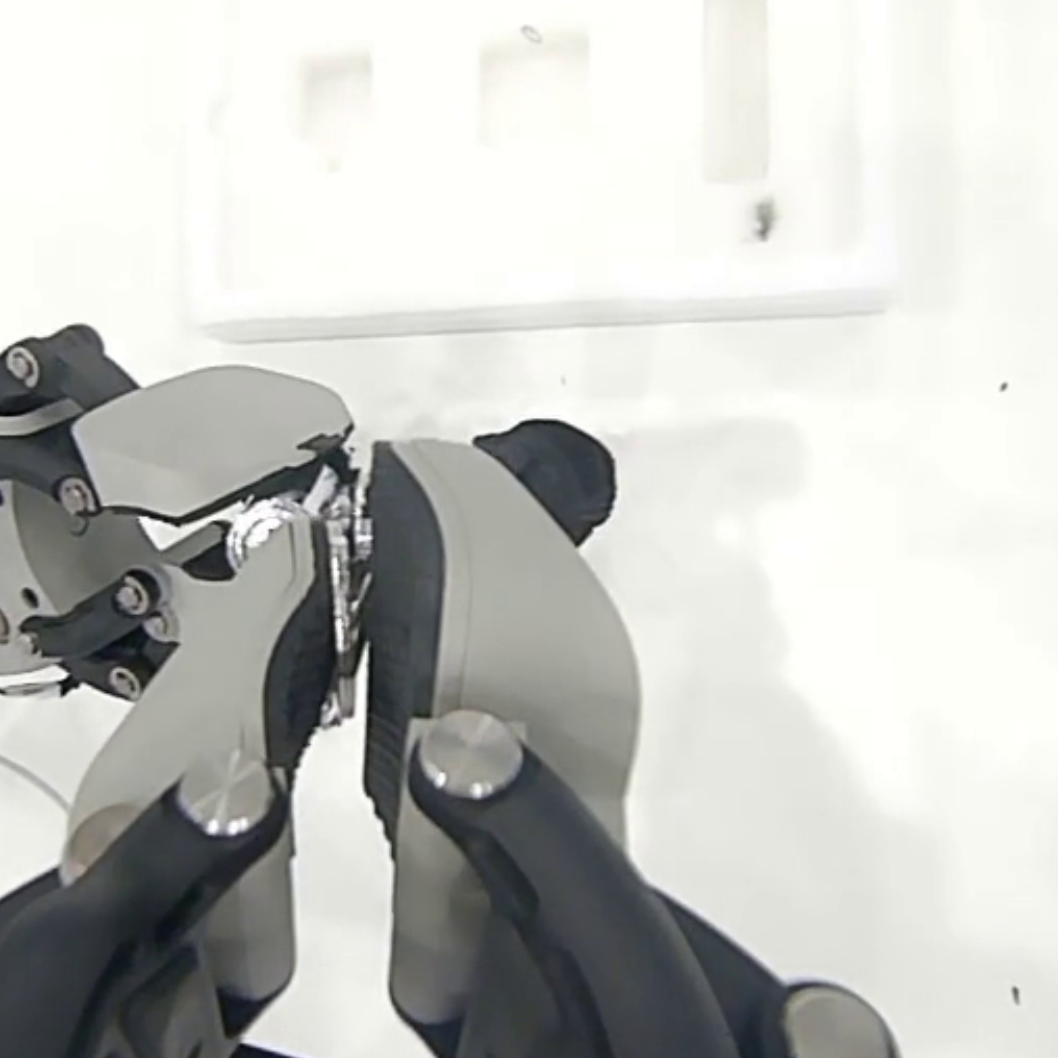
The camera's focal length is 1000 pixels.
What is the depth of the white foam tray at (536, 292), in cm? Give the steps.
Real size ≈ 30.1 cm
Edge pixels: (206, 79), (891, 48)
Size in the image = √((891 - 206)² + (79 - 48)²) = 686 px
Distance from the camera = focal length · real size / size in the image = 1000 · 30.1 / 686 = 43.9 cm
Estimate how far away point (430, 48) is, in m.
0.443
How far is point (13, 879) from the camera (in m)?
0.542
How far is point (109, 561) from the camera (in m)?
0.241
